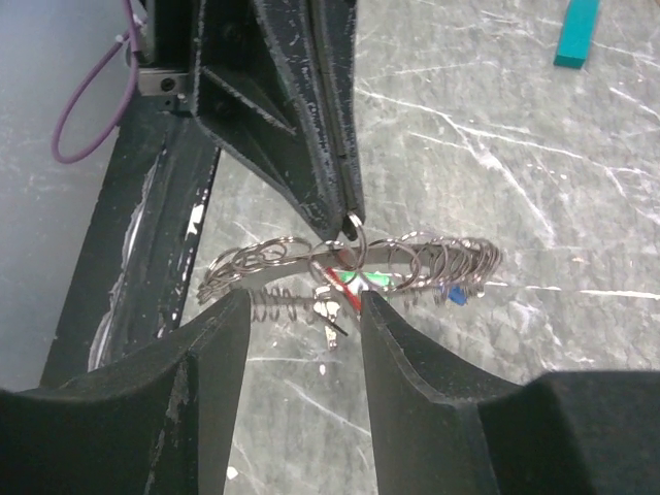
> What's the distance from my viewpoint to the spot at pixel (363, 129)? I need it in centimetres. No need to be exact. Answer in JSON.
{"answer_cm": 44}
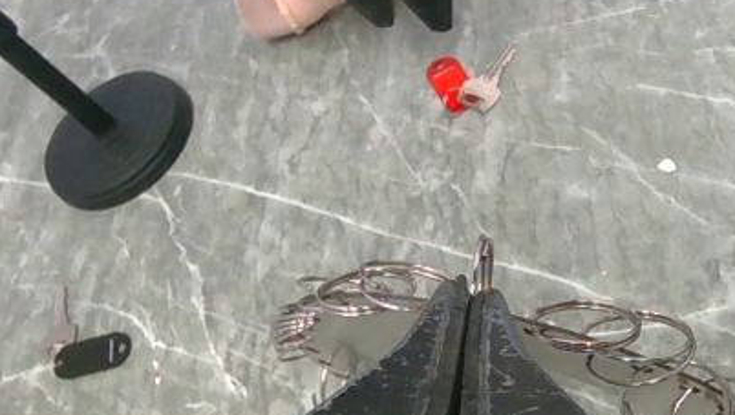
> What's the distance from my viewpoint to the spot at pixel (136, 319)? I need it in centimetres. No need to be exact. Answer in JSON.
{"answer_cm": 50}
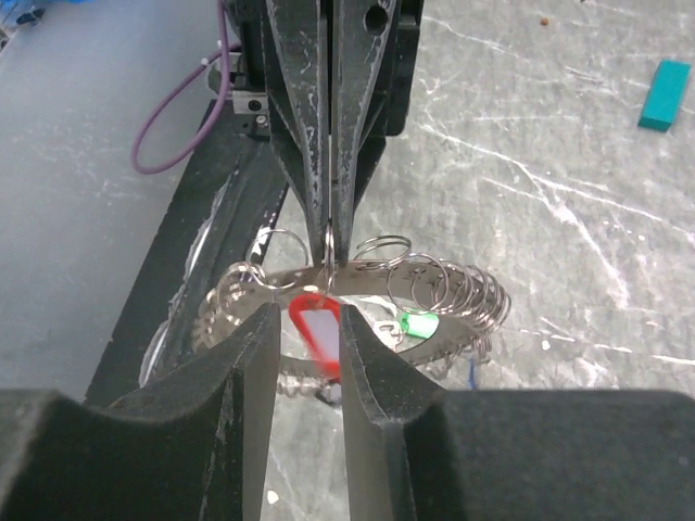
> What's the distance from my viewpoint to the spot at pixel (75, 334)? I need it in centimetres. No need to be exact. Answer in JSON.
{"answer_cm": 44}
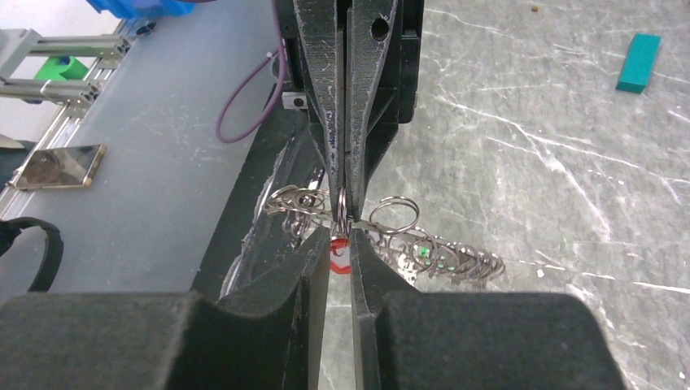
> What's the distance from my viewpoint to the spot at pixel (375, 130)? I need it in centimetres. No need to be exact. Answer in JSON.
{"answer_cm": 19}
